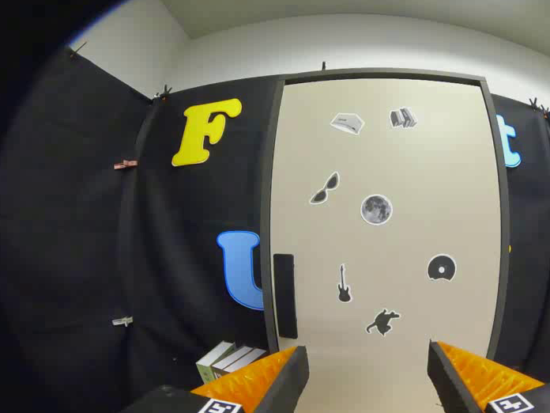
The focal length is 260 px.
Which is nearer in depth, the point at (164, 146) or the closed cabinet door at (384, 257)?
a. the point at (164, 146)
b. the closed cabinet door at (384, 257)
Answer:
b
